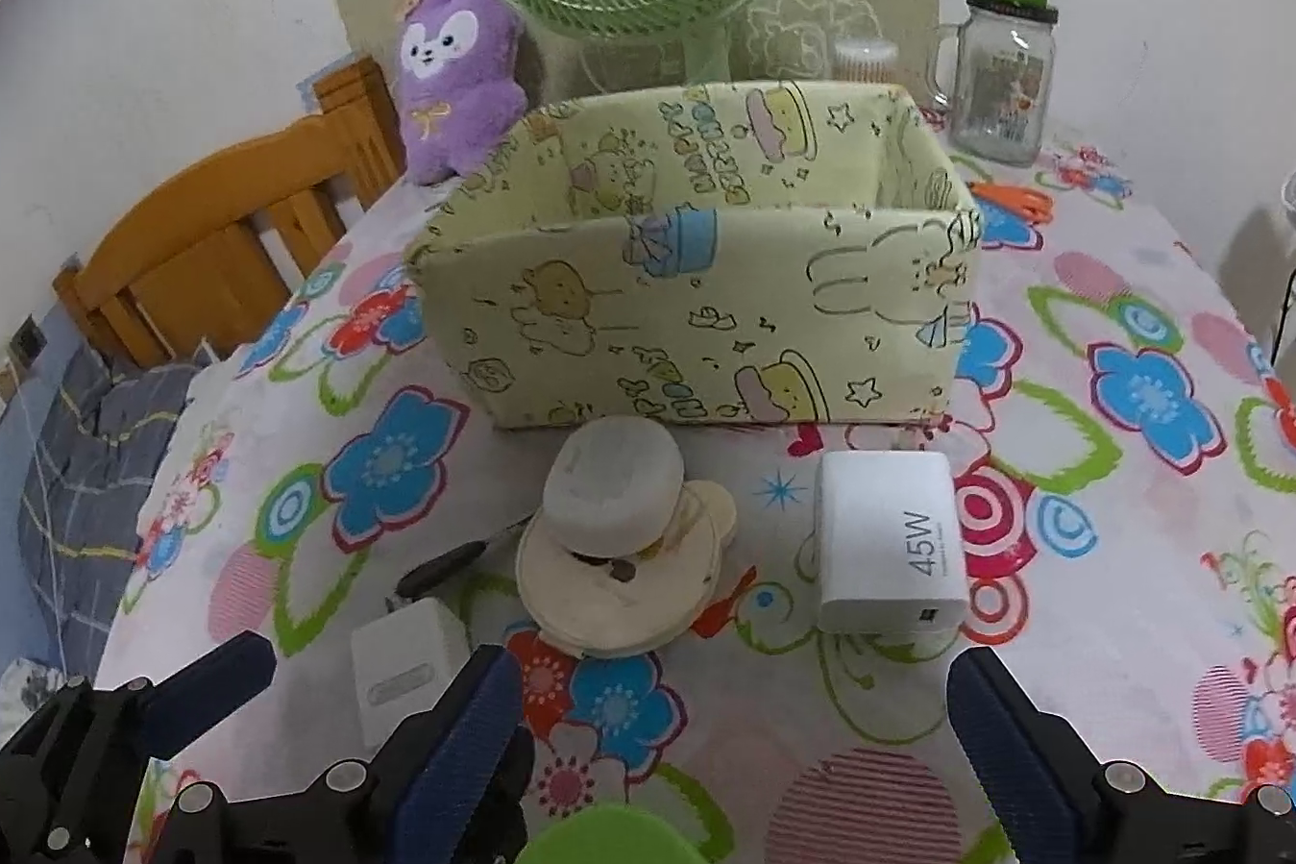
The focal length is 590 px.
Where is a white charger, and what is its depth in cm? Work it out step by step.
Location: (891, 539)
Edge pixels: (890, 452), (893, 633)
Apparent size = sqrt((893 - 890)^2 + (633 - 452)^2) = 181 px
True size ≈ 6.0 cm
Depth = focal length * true size / apparent size = 590 * 6.0 / 181 = 19.6 cm
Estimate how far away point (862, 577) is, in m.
0.17
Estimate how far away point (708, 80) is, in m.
0.38
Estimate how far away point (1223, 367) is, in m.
0.24
